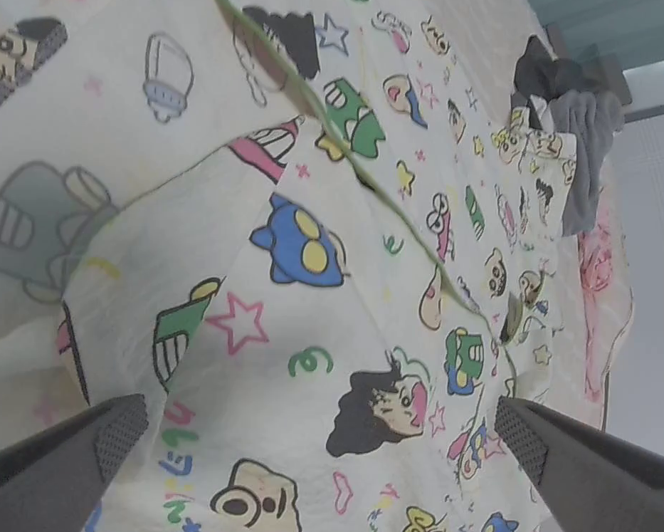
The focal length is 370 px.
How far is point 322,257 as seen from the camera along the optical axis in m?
0.17

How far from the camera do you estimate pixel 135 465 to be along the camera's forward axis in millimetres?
96

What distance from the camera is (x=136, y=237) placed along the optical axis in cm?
10.8

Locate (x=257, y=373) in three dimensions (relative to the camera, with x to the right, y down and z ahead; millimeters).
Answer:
(-29, 42, 141)

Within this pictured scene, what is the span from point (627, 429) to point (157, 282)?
4.359 feet

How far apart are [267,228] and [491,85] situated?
426 millimetres

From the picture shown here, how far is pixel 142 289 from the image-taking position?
0.359ft

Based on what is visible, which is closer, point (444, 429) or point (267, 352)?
point (267, 352)

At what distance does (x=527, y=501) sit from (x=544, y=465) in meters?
0.30

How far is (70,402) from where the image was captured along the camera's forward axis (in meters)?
0.09

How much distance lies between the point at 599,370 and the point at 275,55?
3.300ft

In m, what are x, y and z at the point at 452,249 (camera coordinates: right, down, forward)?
(0.089, -0.011, 0.266)

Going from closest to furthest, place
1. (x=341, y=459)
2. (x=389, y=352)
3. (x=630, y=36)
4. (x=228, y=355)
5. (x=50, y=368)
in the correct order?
1. (x=50, y=368)
2. (x=228, y=355)
3. (x=341, y=459)
4. (x=389, y=352)
5. (x=630, y=36)

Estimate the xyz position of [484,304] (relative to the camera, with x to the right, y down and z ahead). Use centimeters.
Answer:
(13.1, 3.5, 30.7)

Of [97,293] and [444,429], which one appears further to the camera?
[444,429]

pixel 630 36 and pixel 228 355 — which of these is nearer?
pixel 228 355

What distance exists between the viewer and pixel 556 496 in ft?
0.23

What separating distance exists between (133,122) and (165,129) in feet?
0.04

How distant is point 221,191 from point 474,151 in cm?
29.2

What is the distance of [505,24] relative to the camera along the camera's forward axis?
0.58m

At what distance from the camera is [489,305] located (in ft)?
1.04

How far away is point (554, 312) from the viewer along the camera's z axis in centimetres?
40.6

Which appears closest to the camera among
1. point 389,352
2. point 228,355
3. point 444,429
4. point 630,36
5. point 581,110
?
point 228,355
